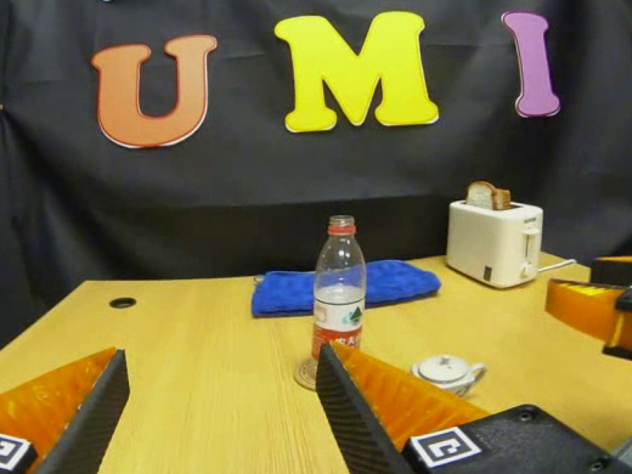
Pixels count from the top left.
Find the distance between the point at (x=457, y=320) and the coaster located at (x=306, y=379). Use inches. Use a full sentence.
Measured in 3D, the distance from the point at (x=457, y=320) to the coaster located at (x=306, y=379) is 10.8 inches.

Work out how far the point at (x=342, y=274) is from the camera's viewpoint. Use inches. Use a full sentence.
The point at (x=342, y=274) lies at roughly 16.2 inches from the camera.

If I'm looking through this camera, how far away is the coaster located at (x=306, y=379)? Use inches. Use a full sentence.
The camera's distance to the coaster located at (x=306, y=379) comes out to 17.0 inches.

